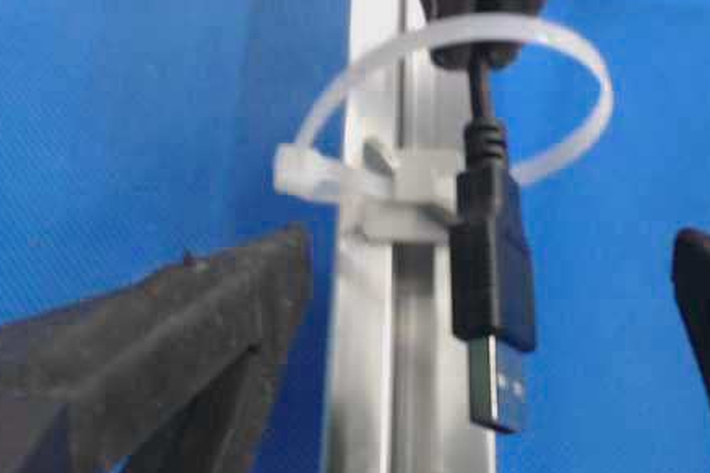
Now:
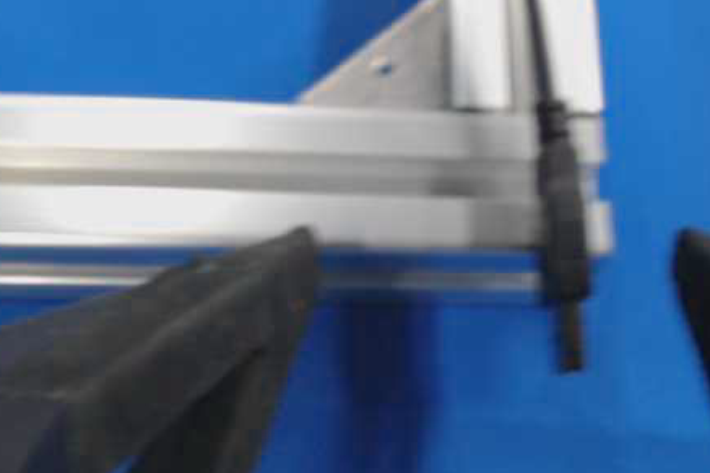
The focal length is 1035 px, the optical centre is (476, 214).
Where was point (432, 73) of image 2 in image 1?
out of view
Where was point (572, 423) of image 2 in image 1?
out of view
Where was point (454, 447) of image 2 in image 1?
out of view
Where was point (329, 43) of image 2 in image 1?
out of view
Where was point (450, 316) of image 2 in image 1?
out of view
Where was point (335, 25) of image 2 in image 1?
out of view
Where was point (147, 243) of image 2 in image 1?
out of view
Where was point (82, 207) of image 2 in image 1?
out of view
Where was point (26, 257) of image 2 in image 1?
out of view
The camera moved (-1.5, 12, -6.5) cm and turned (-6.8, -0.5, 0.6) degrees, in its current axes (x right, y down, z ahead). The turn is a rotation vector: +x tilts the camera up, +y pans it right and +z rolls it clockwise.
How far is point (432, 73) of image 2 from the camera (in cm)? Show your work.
In image 1: out of view, so can't triangulate
Depth by eye: about 20.9 cm
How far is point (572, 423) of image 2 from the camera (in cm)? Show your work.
In image 1: out of view, so can't triangulate
Depth by eye: about 20.5 cm
